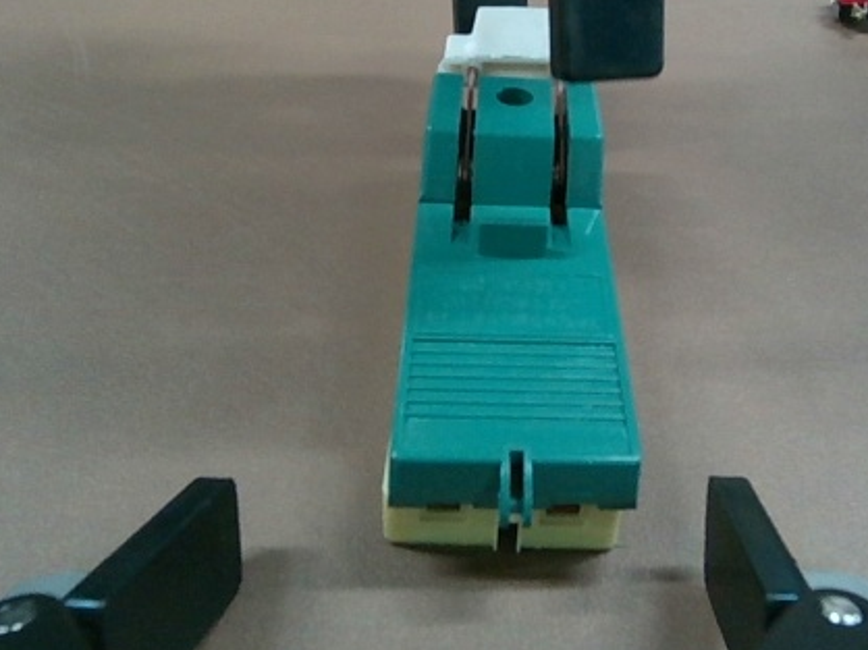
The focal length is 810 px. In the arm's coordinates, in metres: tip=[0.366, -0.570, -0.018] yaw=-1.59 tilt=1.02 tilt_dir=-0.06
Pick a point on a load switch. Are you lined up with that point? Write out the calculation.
Load switch: at (511, 337)
Going straight down, the gripper lands at: (473, 522)
Offset right in the image: about 0.006 m
Offset up in the image: about 0.015 m
Image right, in the arm's axes = (cos(yaw), sin(yaw)) = (cos(-1.59), sin(-1.59)) = (-0.019, -1.000)
Image up, in the arm's axes = (-sin(yaw), cos(yaw)) = (1.000, -0.019)
Move = offset right * image right + offset up * image up = 0.006 * (-0.019, -1.000) + 0.015 * (1.000, -0.019) = (0.015, -0.006) m
Goal = tip + move = (0.366, -0.570) + (0.015, -0.006) = (0.381, -0.576) m
Distance to move = sqrt(0.015^2 + (-0.006)^2) = 0.016 m
Lined up (within 0.02 m)? 0.016 < 0.02, so yes
